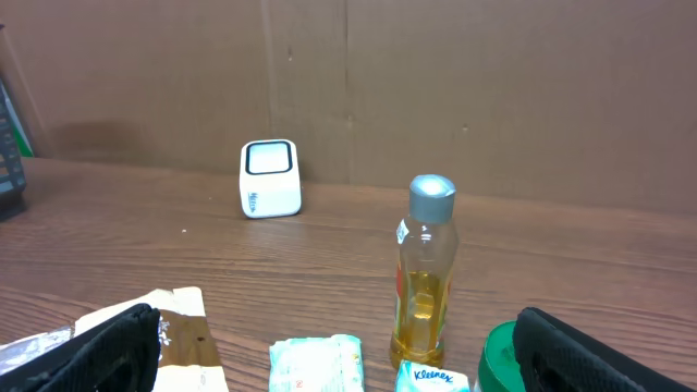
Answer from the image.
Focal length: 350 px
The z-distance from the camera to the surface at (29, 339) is 30 cm.
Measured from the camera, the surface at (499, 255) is 44 cm away.
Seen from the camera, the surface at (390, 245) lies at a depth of 47 cm.
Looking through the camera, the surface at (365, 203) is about 58 cm away.
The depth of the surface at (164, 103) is 71 cm.
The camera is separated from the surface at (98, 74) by 73 cm.
